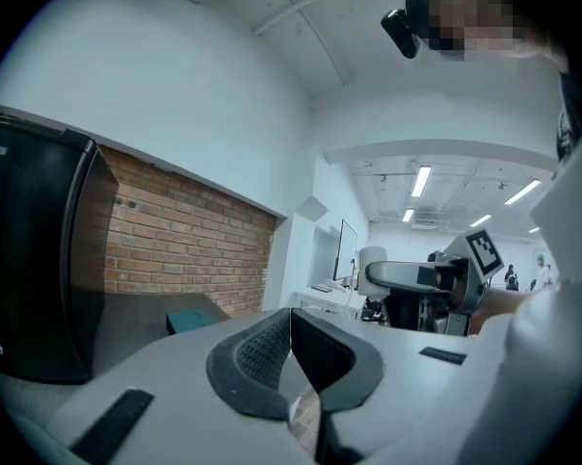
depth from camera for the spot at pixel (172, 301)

57.9 centimeters

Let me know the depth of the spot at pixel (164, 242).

63.8 centimeters

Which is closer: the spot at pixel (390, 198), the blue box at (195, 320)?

the blue box at (195, 320)

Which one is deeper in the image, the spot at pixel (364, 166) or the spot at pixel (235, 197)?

the spot at pixel (364, 166)

